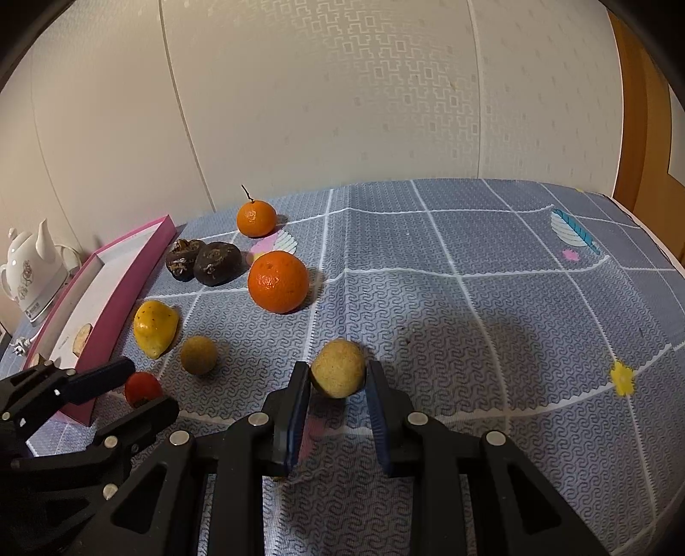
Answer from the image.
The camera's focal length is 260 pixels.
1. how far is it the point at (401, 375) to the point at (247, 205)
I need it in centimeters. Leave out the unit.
21.2
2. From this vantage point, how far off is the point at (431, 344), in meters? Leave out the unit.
0.135
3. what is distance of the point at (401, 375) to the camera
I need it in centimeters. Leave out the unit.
12.5
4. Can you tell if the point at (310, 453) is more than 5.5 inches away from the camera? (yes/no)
no
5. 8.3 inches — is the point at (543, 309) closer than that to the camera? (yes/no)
yes
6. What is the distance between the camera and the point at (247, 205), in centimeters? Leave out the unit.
24.1
